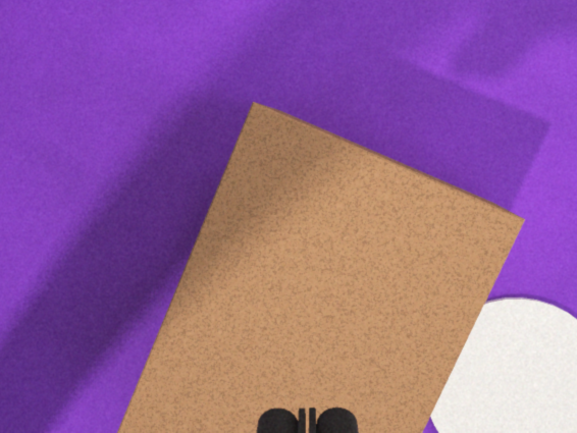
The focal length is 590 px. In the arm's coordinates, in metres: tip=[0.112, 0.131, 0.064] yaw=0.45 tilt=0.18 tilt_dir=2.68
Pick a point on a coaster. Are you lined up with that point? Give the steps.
Coaster: pixel (526, 374)
Spot straight below the gripper: (338, 308)
Gap right in the image ≈ 0.097 m
Gap up in the image ≈ -0.055 m
Image right, in the arm's axes = (cos(yaw), sin(yaw)) = (cos(0.45), sin(0.45)) = (0.900, 0.435)
Image up, in the arm's axes = (-sin(yaw), cos(yaw)) = (-0.435, 0.900)
Move = gap right * image right + gap up * image up = 0.097 * (0.900, 0.435) + (-0.055) * (-0.435, 0.900) = (0.111, -0.007) m
Goal = tip + move = (0.112, 0.131) + (0.111, -0.007) = (0.223, 0.124) m
Length of the move = sqrt(0.111^2 + (-0.007)^2) = 0.111 m
Lined up (within 0.02 m)? 0.111 >= 0.02, so no
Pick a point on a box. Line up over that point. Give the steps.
Box: pixel (320, 288)
Spot straight below the gripper: (338, 308)
Gap right in the image ≈ -0.008 m
Gap up in the image ≈ 0.008 m
Image right, in the arm's axes = (cos(yaw), sin(yaw)) = (cos(0.45), sin(0.45)) = (0.900, 0.435)
Image up, in the arm's axes = (-sin(yaw), cos(yaw)) = (-0.435, 0.900)
Move = gap right * image right + gap up * image up = -0.008 * (0.900, 0.435) + 0.008 * (-0.435, 0.900) = (-0.011, 0.004) m
Goal = tip + move = (0.112, 0.131) + (-0.011, 0.004) = (0.101, 0.135) m
Length of the move = sqrt((-0.011)^2 + 0.004^2) = 0.012 m
Lined up before the move (within 0.02 m)? 0.012 < 0.02, so yes
